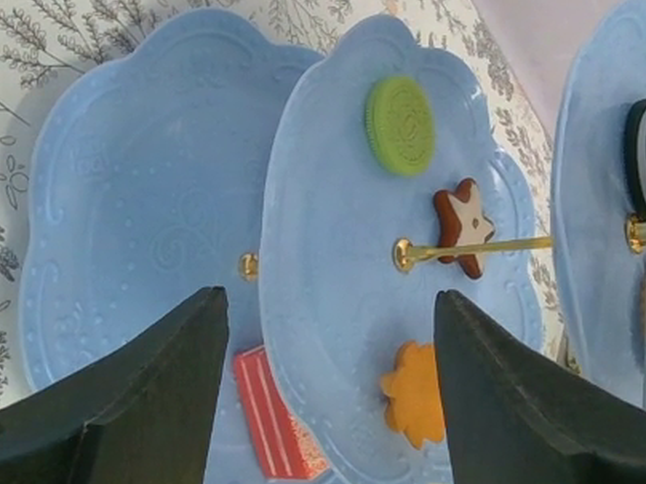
Q1. I want to know how far the spot at pixel <317, 357> is from the camera.
A1. The spot at pixel <317, 357> sits about 252 mm away.

Q2. how far is it the spot at pixel <51, 333> to the spot at pixel <554, 309>
A2. Estimated: 499 mm.

Q3. is the spot at pixel <477, 406> closer than 200 mm to the camera
Return a boolean.
A3. true

Q4. Who is nearer to the camera, the spot at pixel <554, 309> or the spot at pixel <77, 42>?
A4. The spot at pixel <77, 42>.

Q5. the spot at pixel <149, 195> or the spot at pixel <51, 333> nearer to camera
A5. I'd say the spot at pixel <51, 333>.

Q6. Any idea how far the spot at pixel <477, 406> is from the spot at pixel <77, 42>?
A6. I get 274 mm.

Q7. Give me the depth of the spot at pixel <131, 305>.
A7. 309 mm from the camera.

Q8. distance the spot at pixel <149, 195> and the spot at pixel <317, 357>
A8. Around 124 mm, point to point.

